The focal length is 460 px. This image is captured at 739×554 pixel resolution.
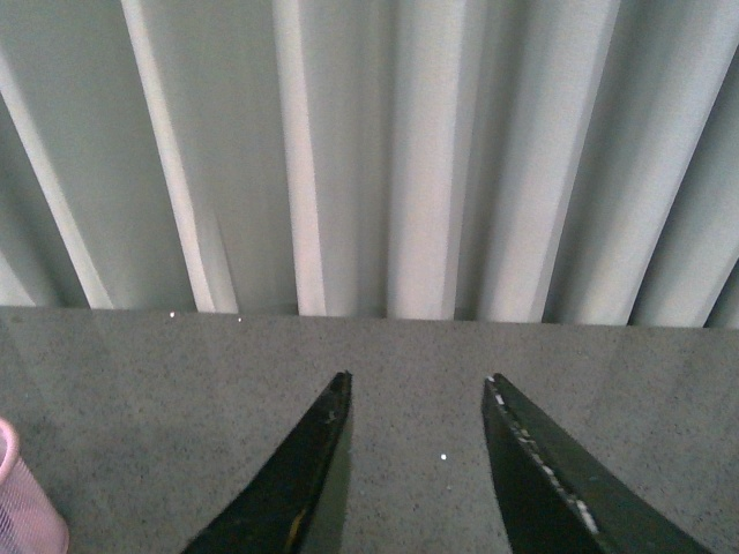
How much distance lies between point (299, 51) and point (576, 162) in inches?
10.56

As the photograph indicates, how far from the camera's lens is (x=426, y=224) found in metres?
0.47

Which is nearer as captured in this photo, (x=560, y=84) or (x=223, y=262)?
(x=560, y=84)

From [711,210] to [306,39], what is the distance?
0.42 m

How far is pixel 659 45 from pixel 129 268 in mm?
581

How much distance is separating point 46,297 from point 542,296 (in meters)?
0.60

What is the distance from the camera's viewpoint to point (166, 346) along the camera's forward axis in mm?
499

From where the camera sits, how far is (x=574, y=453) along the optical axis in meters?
0.07

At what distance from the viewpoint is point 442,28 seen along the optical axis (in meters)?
0.37

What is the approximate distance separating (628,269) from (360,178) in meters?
0.30

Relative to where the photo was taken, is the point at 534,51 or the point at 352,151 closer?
the point at 534,51

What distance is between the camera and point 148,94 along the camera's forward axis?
39.9 cm

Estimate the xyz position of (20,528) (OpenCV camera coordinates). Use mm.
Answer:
(-200, 141, 262)

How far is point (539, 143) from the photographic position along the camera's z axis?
1.396ft

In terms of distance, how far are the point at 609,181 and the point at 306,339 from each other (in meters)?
0.36

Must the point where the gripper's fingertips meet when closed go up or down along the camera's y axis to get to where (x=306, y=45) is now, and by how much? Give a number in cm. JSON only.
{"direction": "up", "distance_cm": 21.7}

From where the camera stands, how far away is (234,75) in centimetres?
43.0

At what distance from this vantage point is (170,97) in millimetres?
402

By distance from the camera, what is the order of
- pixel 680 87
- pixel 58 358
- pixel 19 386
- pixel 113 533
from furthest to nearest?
1. pixel 58 358
2. pixel 19 386
3. pixel 680 87
4. pixel 113 533

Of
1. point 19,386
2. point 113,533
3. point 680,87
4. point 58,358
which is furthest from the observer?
point 58,358

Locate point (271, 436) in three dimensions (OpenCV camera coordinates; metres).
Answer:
(-0.084, 0.133, 0.394)

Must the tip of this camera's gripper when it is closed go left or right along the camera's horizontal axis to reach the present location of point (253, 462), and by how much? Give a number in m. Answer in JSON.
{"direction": "left", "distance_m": 0.103}

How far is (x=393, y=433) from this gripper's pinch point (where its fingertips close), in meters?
0.32

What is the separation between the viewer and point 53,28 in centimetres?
39.1

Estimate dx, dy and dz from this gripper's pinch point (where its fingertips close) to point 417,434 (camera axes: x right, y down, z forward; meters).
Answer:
(0.033, 0.108, 0.295)

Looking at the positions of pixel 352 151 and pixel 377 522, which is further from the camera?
pixel 352 151

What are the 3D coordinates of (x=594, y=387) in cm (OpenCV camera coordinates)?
(22.0, 10.3, 44.8)
